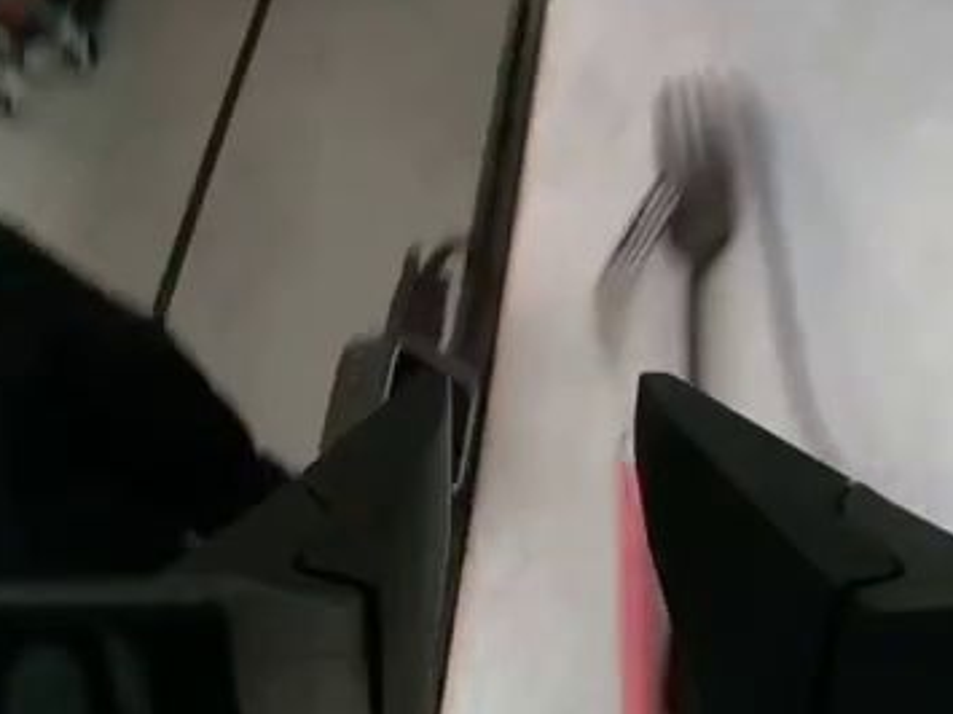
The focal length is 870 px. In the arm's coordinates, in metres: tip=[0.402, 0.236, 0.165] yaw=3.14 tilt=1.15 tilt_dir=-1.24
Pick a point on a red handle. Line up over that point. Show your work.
Red handle: pixel (626, 578)
Going straight down, the gripper lands at: (887, 670)
Error right in the picture ≈ -0.061 m
Error up in the picture ≈ 0.032 m
Picture right, in the arm's axes = (cos(yaw), sin(yaw)) = (cos(3.14), sin(3.14)) = (-1.000, 0.002)
Picture up, in the arm's axes = (-sin(yaw), cos(yaw)) = (-0.002, -1.000)
Move = error right * picture right + error up * picture up = -0.061 * (-1.000, 0.002) + 0.032 * (-0.002, -1.000) = (0.061, -0.032) m
Goal = tip + move = (0.402, 0.236) + (0.061, -0.032) = (0.463, 0.204) m
Distance to move = sqrt(0.061^2 + (-0.032)^2) = 0.069 m
Lined up before moving (within 0.02 m)? 0.069 >= 0.02, so no
